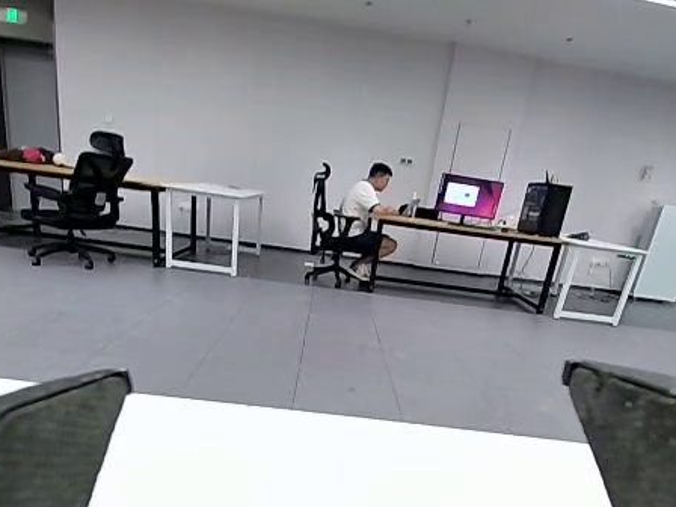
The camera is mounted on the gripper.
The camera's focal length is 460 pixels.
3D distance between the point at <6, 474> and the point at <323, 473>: 12.2 inches
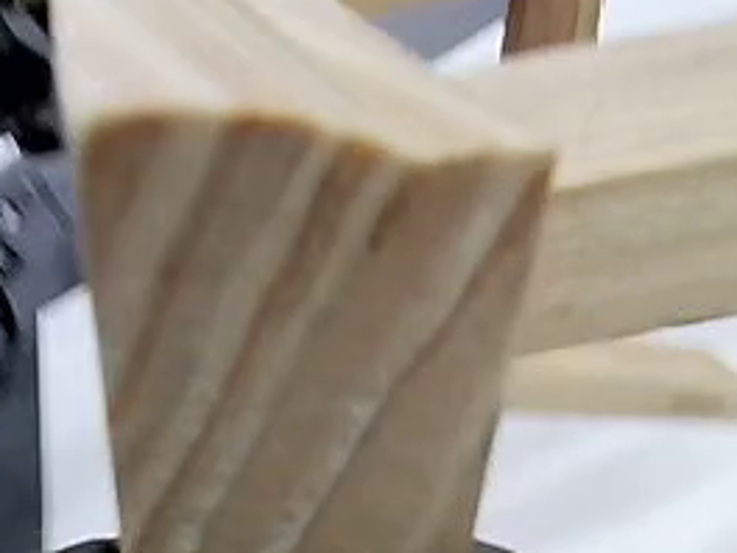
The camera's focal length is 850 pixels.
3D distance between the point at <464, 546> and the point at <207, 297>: 1.3 inches
